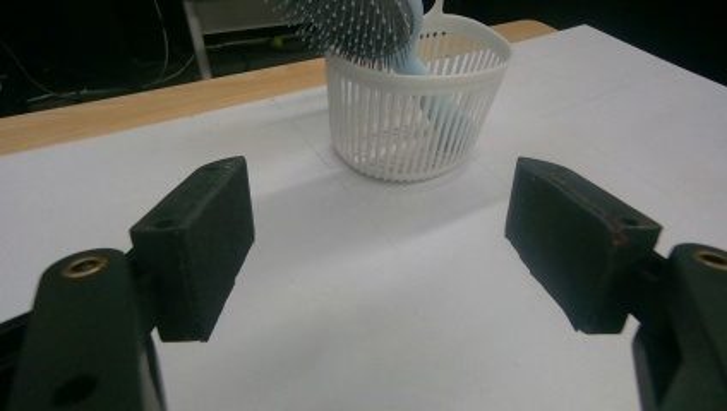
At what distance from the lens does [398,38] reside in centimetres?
22.5

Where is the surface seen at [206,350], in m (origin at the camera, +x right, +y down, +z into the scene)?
(-0.084, 0.077, 0.197)

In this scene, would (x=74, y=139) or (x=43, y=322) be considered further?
(x=74, y=139)

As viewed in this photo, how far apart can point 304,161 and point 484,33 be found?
0.180 meters

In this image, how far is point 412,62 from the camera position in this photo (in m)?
0.244

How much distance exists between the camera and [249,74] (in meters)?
0.449

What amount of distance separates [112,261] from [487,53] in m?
0.306

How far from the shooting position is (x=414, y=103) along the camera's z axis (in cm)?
24.1

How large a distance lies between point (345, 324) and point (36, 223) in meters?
0.217

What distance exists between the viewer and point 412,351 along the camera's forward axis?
0.675ft

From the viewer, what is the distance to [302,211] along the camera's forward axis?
0.272 metres

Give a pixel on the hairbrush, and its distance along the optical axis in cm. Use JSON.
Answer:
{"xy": [369, 26], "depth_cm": 21.5}

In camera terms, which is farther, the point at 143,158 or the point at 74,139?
the point at 74,139

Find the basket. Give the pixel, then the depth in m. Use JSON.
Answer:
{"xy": [415, 110], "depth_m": 0.245}

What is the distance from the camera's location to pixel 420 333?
0.214 m

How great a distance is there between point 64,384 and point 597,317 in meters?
0.094

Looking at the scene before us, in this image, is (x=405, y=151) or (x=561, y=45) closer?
(x=405, y=151)

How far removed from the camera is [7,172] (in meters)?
0.277

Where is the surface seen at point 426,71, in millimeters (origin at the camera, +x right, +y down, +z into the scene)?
(43, -94, 258)
